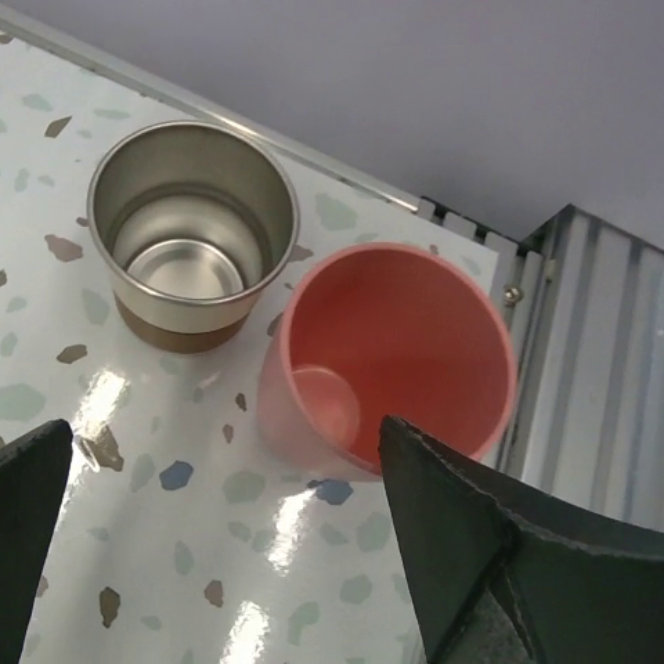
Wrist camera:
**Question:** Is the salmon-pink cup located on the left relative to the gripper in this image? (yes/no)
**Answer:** no

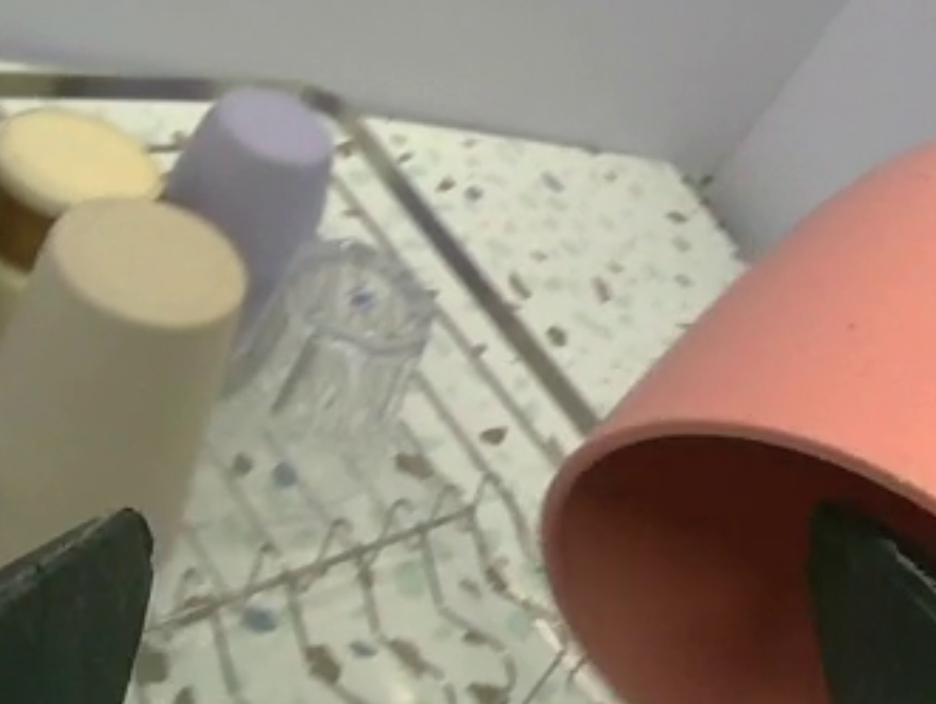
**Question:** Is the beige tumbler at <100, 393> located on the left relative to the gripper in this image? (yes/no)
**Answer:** yes

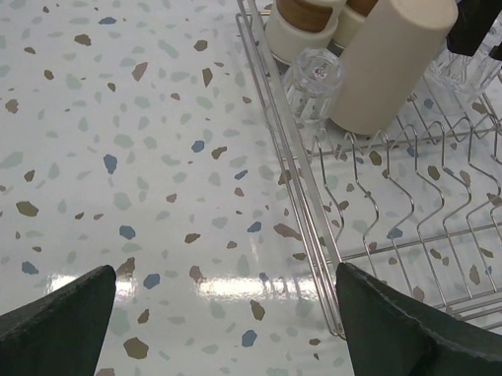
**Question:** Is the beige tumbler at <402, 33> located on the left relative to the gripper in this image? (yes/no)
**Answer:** no

